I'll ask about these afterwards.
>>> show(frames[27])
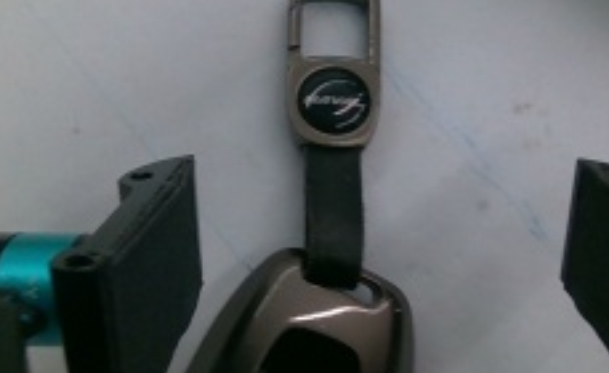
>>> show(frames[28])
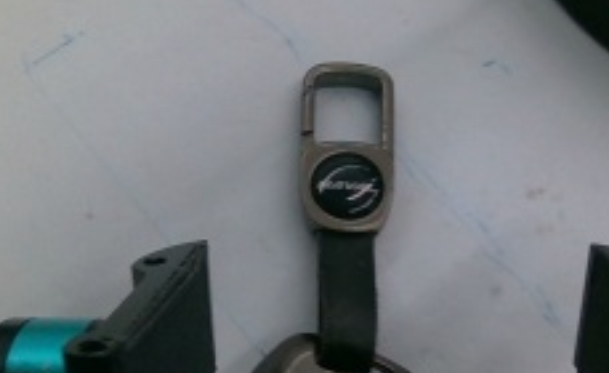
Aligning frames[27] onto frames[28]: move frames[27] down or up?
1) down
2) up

1

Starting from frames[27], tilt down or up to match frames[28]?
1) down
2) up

2

